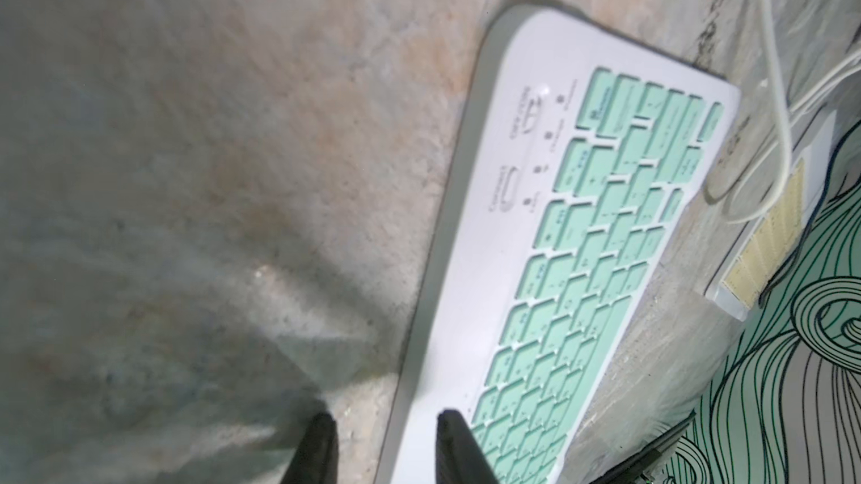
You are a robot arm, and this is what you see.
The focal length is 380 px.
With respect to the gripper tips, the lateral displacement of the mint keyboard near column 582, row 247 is 0.07 m right.
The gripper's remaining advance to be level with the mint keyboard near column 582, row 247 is 0.05 m.
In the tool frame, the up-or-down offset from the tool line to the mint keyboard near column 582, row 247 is 0.02 m up.
